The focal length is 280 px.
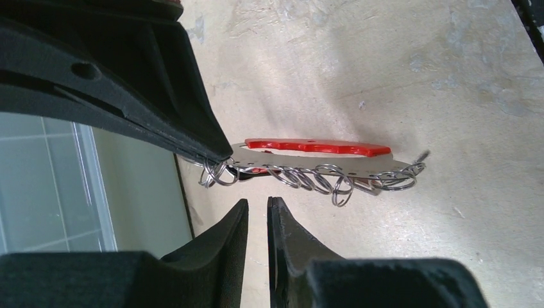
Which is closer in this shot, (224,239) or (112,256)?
(112,256)

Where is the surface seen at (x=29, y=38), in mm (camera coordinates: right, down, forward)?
(-81, -39, 90)

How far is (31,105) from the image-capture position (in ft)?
0.37

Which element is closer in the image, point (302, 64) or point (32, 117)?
point (302, 64)

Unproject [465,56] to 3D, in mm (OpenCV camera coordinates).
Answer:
(113, -60, 163)

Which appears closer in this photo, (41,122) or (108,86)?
(108,86)

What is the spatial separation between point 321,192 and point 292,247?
0.505 feet

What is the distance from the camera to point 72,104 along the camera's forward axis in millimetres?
117

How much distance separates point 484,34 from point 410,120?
6.2 cm

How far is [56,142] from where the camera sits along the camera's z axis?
0.959 feet

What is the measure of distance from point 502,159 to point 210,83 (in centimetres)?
28.4

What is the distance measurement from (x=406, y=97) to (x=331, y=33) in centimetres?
7.9

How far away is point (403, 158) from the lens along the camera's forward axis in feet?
0.64

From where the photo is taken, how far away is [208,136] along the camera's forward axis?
0.15 meters

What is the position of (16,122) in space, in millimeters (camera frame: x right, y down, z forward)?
(-264, -35, 277)

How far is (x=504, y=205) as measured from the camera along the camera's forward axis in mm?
160

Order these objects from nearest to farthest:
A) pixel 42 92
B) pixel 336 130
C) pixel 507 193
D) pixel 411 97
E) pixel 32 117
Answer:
pixel 42 92 → pixel 507 193 → pixel 411 97 → pixel 336 130 → pixel 32 117

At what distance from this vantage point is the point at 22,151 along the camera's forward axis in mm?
276

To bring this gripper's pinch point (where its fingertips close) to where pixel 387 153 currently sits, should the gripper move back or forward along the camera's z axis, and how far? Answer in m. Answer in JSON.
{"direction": "forward", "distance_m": 0.045}

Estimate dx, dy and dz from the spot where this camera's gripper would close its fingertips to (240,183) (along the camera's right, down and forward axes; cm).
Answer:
(-3.2, 0.7, 16.4)

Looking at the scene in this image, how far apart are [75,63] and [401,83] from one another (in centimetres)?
18.4

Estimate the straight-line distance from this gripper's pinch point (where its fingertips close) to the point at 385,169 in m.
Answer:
0.09

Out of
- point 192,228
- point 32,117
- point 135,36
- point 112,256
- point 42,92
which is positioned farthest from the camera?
point 192,228

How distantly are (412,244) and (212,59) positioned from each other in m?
0.28

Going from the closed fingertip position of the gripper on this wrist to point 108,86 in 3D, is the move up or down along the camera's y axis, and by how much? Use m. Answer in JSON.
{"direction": "up", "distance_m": 0.053}

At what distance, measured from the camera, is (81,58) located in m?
0.10

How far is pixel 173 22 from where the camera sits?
0.15 meters
